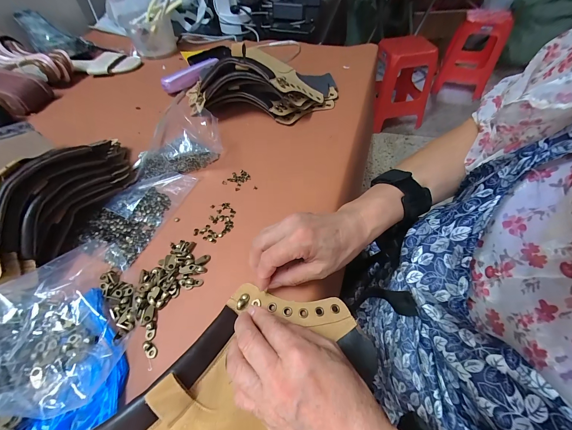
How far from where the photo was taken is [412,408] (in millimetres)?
255

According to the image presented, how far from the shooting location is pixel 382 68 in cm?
132.9

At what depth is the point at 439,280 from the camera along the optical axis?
20.7 centimetres

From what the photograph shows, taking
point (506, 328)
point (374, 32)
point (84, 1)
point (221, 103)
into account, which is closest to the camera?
point (506, 328)

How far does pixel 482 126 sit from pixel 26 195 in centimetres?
48.7

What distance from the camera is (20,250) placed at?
26.2 centimetres

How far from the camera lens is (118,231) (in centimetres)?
32.3

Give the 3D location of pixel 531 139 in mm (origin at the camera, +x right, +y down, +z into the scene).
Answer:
(200, -62, 198)

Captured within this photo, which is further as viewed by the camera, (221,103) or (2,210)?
(221,103)

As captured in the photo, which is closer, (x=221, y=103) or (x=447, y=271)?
(x=447, y=271)

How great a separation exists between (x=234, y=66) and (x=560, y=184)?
0.412 metres

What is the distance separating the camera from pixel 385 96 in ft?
4.970

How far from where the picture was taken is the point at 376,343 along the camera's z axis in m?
0.321

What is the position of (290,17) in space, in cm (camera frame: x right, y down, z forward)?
(1.4, -62.1, 76.3)

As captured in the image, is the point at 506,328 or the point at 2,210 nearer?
the point at 506,328

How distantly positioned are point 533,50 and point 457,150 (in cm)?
216.1

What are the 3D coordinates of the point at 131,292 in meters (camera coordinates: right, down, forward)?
(-0.168, 0.084, 0.265)

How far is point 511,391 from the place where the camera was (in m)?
0.150

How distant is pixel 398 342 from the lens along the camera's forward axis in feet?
0.908

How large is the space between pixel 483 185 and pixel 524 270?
0.266 ft

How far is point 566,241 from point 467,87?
6.718ft

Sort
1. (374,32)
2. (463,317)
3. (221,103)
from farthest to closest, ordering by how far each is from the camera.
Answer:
1. (374,32)
2. (221,103)
3. (463,317)

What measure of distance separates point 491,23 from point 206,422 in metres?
2.254
